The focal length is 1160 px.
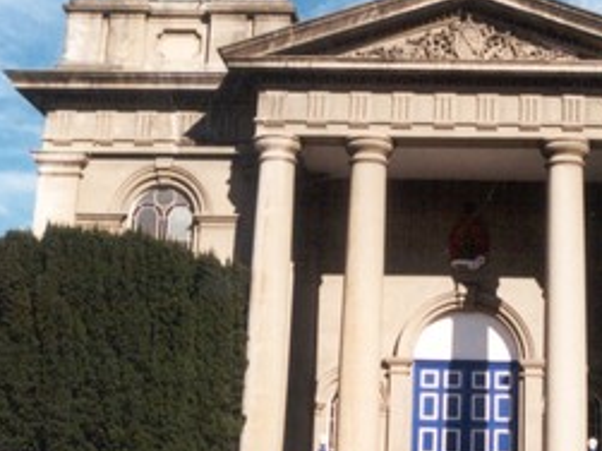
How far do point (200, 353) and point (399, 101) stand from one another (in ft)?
20.6

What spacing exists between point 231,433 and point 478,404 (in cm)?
594

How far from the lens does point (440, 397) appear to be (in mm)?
24738

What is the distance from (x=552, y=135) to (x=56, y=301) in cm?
978

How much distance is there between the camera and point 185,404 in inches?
830

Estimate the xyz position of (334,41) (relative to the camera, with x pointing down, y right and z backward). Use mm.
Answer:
(-3659, 678, -23281)

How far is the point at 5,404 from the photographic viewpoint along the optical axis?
20499 mm

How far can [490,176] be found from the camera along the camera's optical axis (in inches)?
1002

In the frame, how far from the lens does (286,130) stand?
23.2 m

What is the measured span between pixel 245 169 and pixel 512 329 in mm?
6705

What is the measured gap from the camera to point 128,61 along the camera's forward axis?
2641 cm

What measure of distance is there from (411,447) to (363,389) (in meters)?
3.52

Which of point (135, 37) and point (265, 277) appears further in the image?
point (135, 37)

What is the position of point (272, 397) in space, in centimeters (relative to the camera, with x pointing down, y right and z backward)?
(321, -53, -2196)

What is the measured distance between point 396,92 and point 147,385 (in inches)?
294

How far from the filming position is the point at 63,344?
68.7 feet

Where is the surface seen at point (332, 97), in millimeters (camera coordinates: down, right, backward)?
(-2561, 630, -23295)

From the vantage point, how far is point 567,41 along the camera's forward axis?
2276 centimetres

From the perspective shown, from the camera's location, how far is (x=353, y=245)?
22.3m
